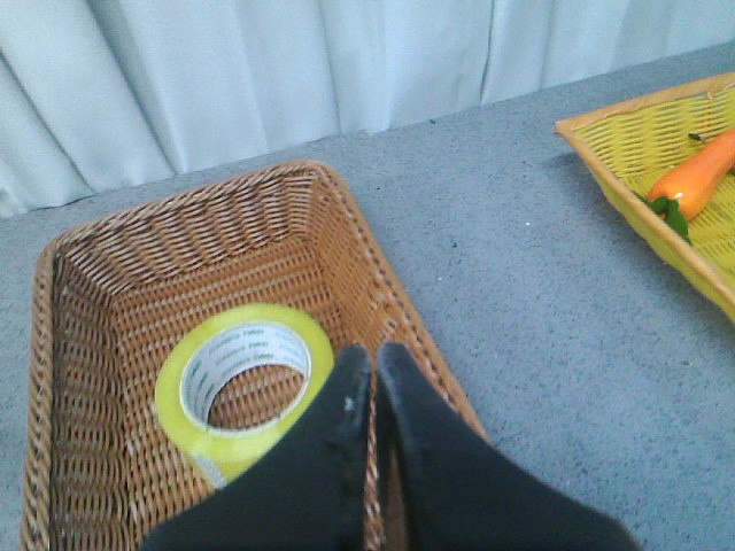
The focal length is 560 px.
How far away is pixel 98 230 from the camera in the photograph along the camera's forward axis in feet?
1.463

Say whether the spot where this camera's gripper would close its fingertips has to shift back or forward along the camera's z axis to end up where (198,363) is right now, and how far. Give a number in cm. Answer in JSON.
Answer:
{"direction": "forward", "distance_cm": 24.9}

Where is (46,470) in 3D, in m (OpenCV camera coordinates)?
(-0.178, 0.121, 0.317)

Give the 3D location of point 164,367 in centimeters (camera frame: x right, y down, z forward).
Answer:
(-12.8, 7.3, 35.8)

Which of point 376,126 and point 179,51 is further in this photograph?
point 376,126

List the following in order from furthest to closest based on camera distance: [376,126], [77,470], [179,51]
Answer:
1. [376,126]
2. [179,51]
3. [77,470]

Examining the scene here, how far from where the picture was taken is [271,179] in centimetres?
47.4

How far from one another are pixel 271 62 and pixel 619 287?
14.29 inches

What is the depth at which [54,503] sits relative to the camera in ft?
1.017

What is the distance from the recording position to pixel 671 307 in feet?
1.427

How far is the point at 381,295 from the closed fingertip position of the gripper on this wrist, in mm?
272

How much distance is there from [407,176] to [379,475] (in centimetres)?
48.5

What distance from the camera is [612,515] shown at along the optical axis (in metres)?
0.340

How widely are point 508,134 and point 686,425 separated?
1.092 ft

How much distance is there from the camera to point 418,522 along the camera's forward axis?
54mm

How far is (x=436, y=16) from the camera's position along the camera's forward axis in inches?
20.53

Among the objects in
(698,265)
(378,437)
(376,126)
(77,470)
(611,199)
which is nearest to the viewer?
(378,437)

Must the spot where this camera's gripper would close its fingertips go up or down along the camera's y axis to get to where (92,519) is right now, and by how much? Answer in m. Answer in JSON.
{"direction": "down", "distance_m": 0.120}

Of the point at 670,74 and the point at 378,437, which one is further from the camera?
the point at 670,74

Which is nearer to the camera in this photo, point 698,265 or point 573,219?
point 698,265

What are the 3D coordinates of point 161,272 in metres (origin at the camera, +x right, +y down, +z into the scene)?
(-0.174, 0.017, 0.477)

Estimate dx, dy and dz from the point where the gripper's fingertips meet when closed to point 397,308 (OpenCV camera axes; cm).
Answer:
(2.0, 0.4, 25.5)

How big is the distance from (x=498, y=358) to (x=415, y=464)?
0.366 meters

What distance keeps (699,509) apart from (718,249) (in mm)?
214

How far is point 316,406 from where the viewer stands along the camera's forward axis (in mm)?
84

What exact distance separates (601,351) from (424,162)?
0.849 ft

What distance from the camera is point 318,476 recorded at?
64 millimetres
